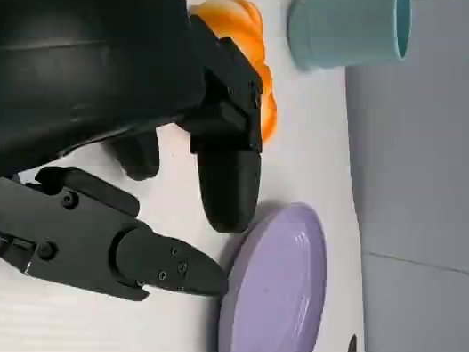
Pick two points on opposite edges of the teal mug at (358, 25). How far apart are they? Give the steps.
True size ≈ 11.2 cm
Edges: (287, 25), (411, 25)
Size in pixels = 411 - 287 = 124 px
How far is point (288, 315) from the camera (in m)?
0.366
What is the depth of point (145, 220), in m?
0.206
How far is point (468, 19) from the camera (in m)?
0.378
